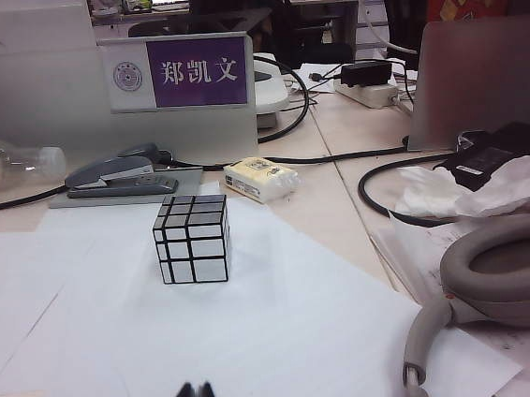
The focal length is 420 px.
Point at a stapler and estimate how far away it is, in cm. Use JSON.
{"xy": [123, 175], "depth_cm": 51.9}
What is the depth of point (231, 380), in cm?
27.7
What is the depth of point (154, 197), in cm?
51.8
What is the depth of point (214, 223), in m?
0.340
